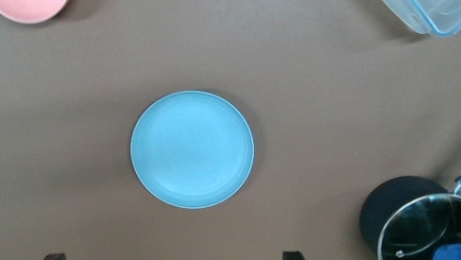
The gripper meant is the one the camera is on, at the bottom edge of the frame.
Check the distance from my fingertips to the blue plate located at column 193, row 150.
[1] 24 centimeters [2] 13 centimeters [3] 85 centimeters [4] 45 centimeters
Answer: 4
